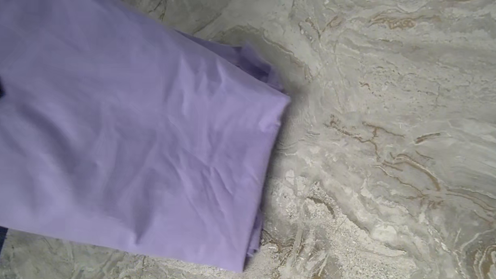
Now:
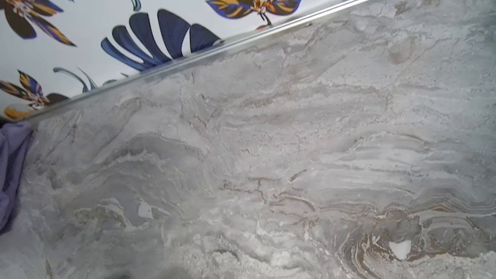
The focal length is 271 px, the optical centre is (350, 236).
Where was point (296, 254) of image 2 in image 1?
[404, 235]
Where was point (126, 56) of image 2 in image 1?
out of view
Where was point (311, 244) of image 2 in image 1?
[426, 229]
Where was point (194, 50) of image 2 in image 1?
out of view
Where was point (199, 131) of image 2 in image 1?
[311, 41]
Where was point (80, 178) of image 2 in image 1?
hidden
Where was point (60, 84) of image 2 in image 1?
out of view
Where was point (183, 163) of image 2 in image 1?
[286, 78]
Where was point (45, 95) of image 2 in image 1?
out of view
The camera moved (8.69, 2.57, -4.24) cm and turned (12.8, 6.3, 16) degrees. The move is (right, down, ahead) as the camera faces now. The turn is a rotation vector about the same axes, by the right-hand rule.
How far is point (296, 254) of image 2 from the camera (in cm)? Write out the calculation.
Same point in image 1: (404, 235)
Lens distortion: small
Without the rotation = (404, 235) rotated by (-12.8, -6.3, -16) degrees = (381, 284)
Disparity in x = 381 − 296 = 85 px
Pixels from centre = 381 − 350 = 31 px
Depth = (focal length × move right − pixels from centre × move ahead) ÷ disparity = (271 × 8.69 − 31 × (-4.24)) ÷ 85 = (2354.99 − (-131.44)) ÷ 85 = 2486.43 ÷ 85 = 29.3 cm
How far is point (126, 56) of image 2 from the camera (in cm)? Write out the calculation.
Same point in image 1: out of view, so can't triangulate
Depth by eye ≈ 47.2 cm
